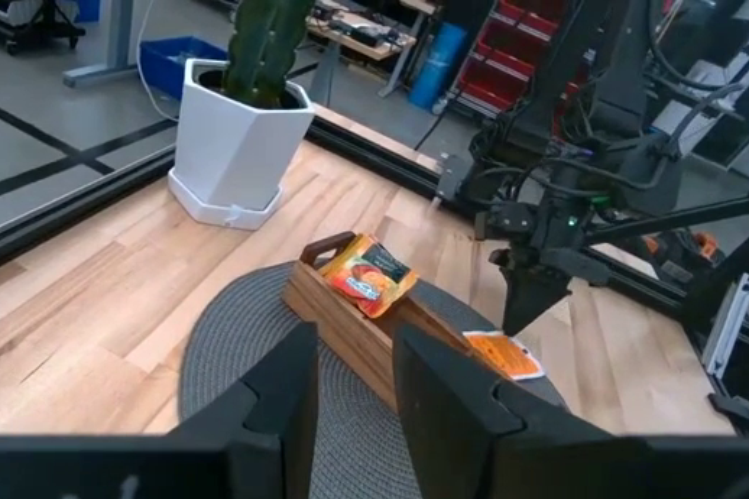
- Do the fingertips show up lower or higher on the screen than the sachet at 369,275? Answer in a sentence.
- In the camera image, the fingertips appear lower than the sachet at 369,275.
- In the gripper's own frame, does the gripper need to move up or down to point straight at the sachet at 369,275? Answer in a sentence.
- Move the gripper down.
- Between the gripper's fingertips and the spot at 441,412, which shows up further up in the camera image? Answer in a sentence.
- The gripper's fingertips are further up in the camera image.
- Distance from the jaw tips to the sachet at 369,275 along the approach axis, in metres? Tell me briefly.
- About 0.295m along the axis.
